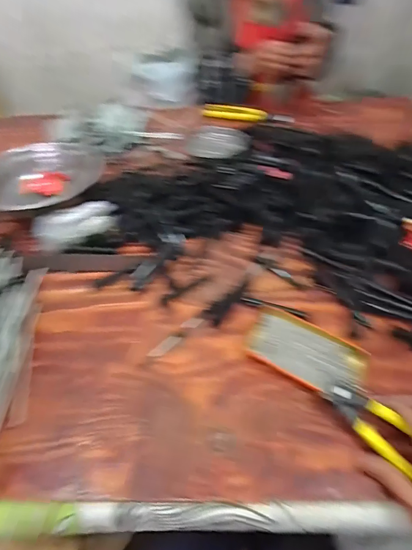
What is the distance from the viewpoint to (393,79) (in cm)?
176.2

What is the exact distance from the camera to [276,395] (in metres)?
0.40

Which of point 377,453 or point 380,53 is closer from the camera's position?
point 377,453

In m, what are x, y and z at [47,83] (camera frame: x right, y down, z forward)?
(-0.768, -0.930, 1.660)

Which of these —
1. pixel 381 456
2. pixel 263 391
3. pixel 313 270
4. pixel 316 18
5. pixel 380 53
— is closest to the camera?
pixel 381 456

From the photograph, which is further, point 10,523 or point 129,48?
point 129,48

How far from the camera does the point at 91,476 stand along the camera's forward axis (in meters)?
0.37

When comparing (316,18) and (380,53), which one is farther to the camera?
(380,53)

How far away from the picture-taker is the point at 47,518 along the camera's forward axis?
0.36 metres

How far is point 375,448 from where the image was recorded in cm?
34.9

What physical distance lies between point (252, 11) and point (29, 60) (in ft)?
3.84

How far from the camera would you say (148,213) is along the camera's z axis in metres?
0.60

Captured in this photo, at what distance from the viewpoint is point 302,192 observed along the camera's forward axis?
23.76 inches

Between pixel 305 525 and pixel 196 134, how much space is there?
29.65 inches

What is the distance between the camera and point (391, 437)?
0.35 meters

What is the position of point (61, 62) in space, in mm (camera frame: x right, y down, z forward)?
(-696, -1020, 1644)

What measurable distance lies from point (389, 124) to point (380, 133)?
57 mm

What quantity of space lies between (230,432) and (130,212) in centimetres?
39.5

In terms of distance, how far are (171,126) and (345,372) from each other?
27.13 inches

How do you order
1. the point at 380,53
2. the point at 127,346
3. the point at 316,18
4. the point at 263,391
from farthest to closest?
1. the point at 380,53
2. the point at 316,18
3. the point at 127,346
4. the point at 263,391

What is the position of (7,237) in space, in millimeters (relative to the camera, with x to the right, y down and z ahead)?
(-350, -67, 601)

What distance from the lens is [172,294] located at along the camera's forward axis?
513 millimetres

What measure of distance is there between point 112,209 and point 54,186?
0.22 metres
